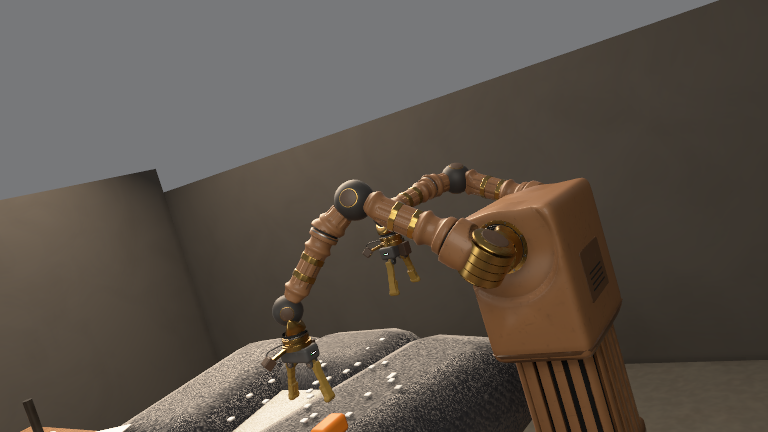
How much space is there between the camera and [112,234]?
438.5cm

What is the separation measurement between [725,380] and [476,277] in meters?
2.007

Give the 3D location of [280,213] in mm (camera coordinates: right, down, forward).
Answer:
(-726, -18, 4128)

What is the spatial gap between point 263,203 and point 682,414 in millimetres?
2883

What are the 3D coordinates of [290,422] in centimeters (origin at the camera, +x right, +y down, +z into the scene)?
(-28.9, 63.9, 182.2)

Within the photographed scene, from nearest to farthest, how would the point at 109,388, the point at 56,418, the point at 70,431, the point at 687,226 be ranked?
the point at 70,431
the point at 687,226
the point at 56,418
the point at 109,388

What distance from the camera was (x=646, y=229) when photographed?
9.260 ft

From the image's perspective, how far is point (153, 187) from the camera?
4728mm

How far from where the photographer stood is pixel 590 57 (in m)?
2.775

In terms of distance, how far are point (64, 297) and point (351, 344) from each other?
2.643 metres

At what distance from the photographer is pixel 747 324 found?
2.682m

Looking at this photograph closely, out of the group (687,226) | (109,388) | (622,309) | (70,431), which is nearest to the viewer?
(70,431)

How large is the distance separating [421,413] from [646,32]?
1972 millimetres

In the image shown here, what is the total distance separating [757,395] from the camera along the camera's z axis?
242.0 centimetres

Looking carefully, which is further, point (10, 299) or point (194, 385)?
point (10, 299)

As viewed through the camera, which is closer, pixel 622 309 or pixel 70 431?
pixel 70 431

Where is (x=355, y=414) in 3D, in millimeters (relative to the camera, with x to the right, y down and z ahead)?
(-84, 587, 1741)

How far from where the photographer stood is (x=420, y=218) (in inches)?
49.83

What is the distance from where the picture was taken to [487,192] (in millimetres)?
1731

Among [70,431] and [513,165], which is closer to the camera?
[70,431]

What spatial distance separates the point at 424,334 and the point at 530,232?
2526mm

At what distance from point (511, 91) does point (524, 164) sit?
1.254ft

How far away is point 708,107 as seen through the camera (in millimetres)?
2562
